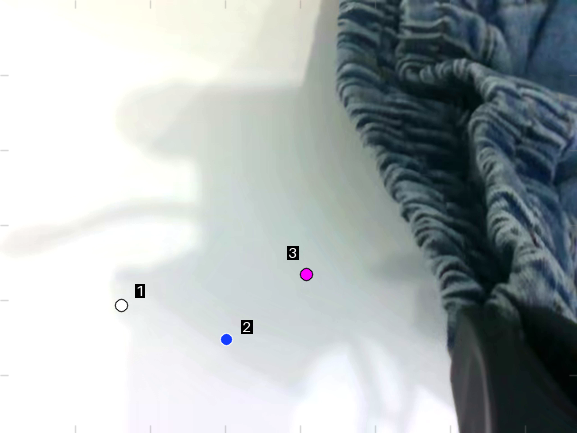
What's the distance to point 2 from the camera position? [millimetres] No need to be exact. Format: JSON {"result_mm": 224}
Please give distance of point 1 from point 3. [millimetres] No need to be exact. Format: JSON {"result_mm": 75}
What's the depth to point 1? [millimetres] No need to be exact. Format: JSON {"result_mm": 218}
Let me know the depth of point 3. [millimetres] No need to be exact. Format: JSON {"result_mm": 229}
